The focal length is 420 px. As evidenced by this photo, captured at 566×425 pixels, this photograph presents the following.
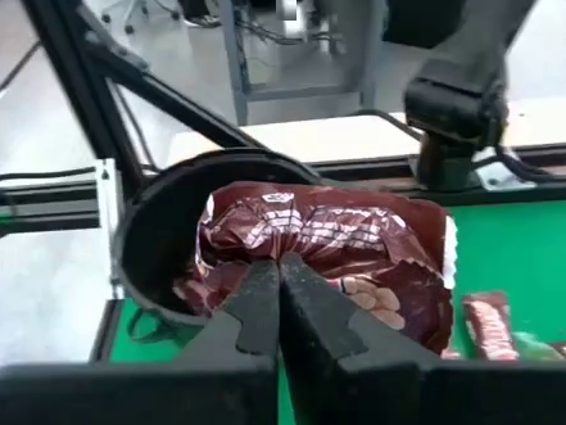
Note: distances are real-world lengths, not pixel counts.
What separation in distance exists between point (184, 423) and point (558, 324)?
43.9 cm

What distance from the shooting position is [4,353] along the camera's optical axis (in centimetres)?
126.6

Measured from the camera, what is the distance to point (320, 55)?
83.51 inches

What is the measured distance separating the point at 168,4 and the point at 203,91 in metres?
1.392

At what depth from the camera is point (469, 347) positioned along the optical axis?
1.225ft

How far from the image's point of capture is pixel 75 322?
132.9 cm

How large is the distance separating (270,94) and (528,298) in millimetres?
1635

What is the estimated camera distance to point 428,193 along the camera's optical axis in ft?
1.617

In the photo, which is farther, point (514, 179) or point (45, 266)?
point (45, 266)

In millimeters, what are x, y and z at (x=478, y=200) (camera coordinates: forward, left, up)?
(490, -213, 13)

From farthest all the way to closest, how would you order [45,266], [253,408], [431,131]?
[45,266]
[431,131]
[253,408]

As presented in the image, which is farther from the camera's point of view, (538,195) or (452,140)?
(538,195)

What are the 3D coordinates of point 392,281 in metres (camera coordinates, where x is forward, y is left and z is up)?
(0.136, -0.033, -0.022)

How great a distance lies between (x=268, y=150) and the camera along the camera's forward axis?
1.225 feet

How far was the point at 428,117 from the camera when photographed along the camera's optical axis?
0.420 meters

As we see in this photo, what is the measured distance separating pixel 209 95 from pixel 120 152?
5.991ft

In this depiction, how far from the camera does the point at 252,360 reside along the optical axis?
0.057m
